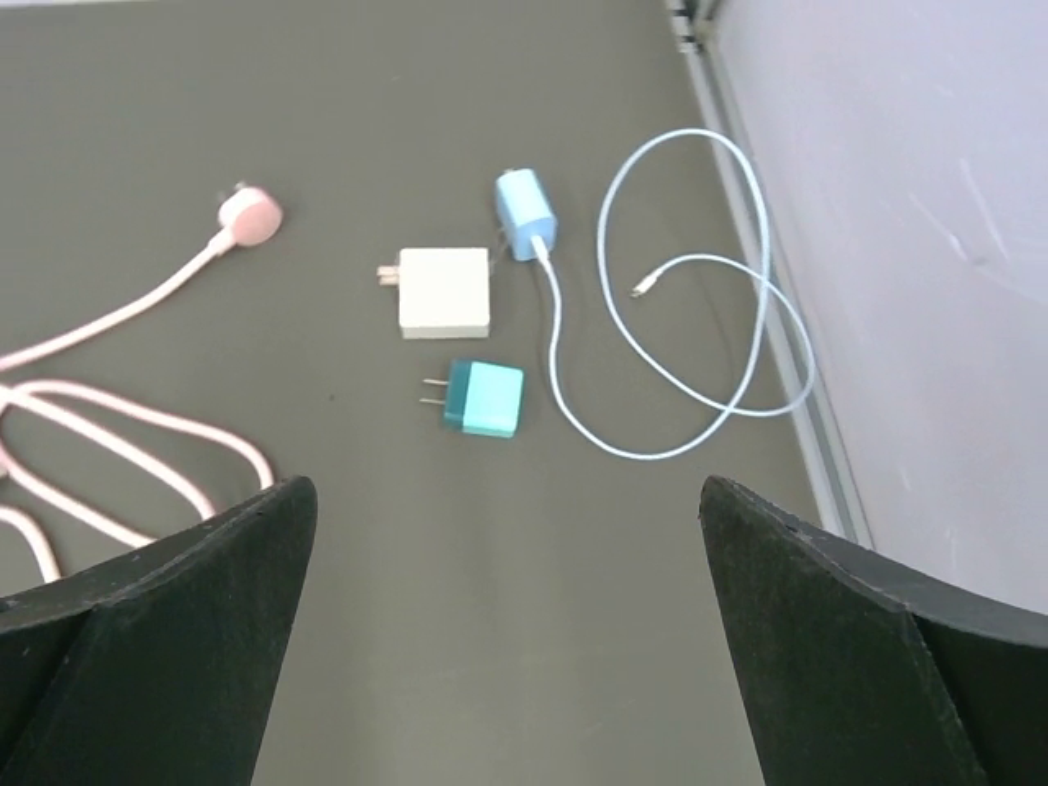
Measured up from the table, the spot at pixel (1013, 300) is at 14.0 centimeters.
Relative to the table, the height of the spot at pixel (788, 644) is 29.4 centimeters.
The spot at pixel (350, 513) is 0.0 centimeters above the table.
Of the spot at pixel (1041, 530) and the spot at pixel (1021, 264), the spot at pixel (1041, 530) is lower.
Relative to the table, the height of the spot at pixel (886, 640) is 32.0 centimeters.
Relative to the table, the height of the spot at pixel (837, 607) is 31.0 centimeters.
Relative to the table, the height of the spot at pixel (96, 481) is 0.0 centimeters.
